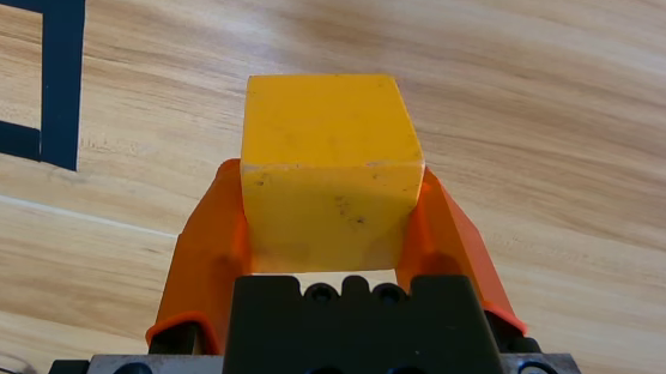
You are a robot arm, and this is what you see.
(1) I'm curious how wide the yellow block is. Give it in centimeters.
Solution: Looks like 4.2 cm.
